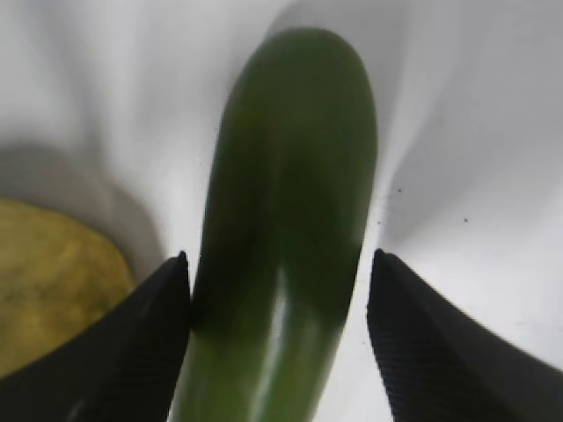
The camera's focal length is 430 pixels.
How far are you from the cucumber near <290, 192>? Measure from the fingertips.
36 mm.
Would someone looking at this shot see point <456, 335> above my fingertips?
No.
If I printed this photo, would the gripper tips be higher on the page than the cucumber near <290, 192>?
No.
